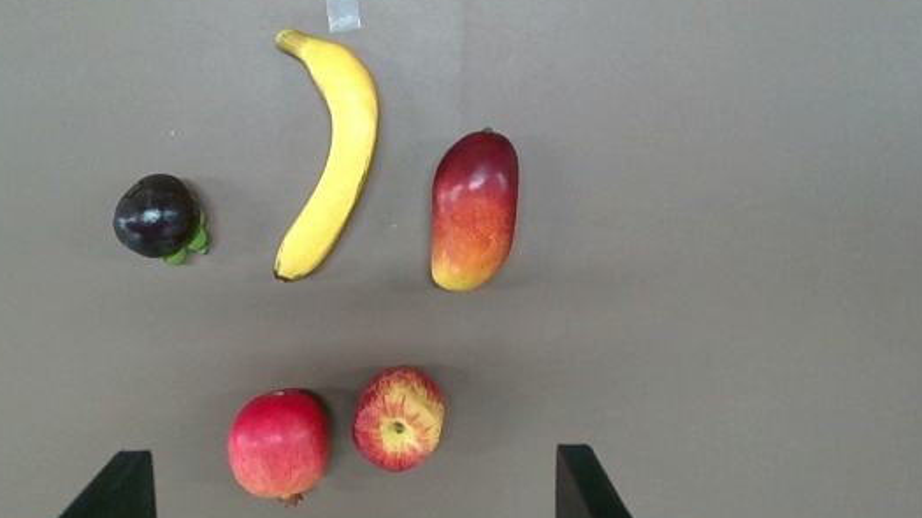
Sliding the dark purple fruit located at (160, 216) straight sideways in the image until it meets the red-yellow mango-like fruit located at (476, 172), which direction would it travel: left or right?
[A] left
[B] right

[B]

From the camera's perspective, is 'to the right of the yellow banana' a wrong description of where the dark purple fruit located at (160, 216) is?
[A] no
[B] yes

[B]

